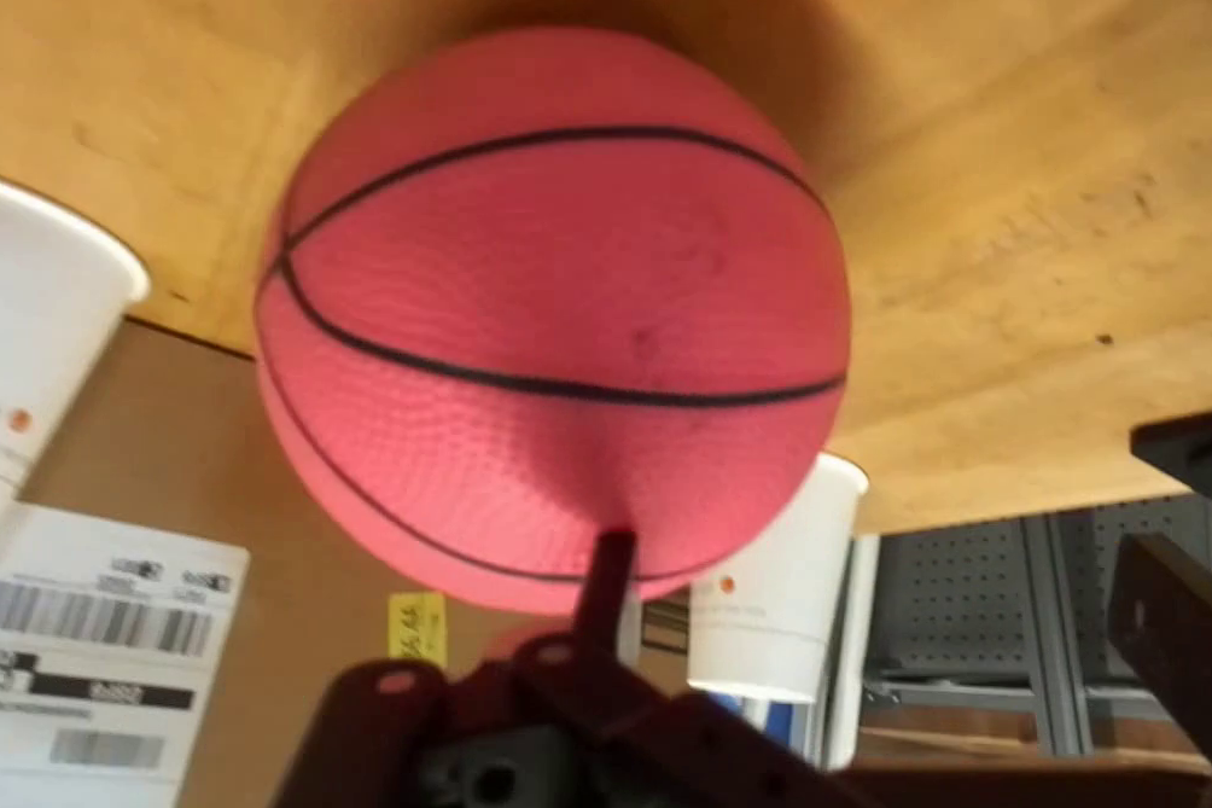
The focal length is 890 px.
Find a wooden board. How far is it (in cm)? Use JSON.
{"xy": [1151, 185], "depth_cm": 20.3}
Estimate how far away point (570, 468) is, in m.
0.141
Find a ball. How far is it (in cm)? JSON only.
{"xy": [555, 285], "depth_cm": 13.6}
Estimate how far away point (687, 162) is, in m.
0.145
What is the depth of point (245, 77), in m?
0.210
